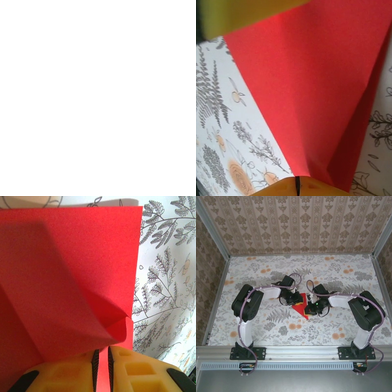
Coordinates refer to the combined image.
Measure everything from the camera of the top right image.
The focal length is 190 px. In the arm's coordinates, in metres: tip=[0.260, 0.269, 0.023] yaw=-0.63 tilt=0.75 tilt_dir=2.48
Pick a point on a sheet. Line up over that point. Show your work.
Sheet: pixel (318, 84)
Where the gripper would land: (312, 174)
Gap right in the image ≈ 0.003 m
Gap up in the image ≈ 0.049 m
Image right, in the arm's axes = (cos(yaw), sin(yaw)) = (cos(-0.63), sin(-0.63)) = (0.808, -0.589)
Image up, in the arm's axes = (-sin(yaw), cos(yaw)) = (0.589, 0.808)
Move = gap right × image right + gap up × image up = 0.003 × (0.808, -0.589) + 0.049 × (0.589, 0.808) = (0.031, 0.038) m
New position = tip + move = (0.260, 0.269) + (0.031, 0.038) = (0.291, 0.307) m
Length of the move = √(0.031² + 0.038²) = 0.049 m
Already lined up (within 0.02 m)? 0.049 ≥ 0.02, so no
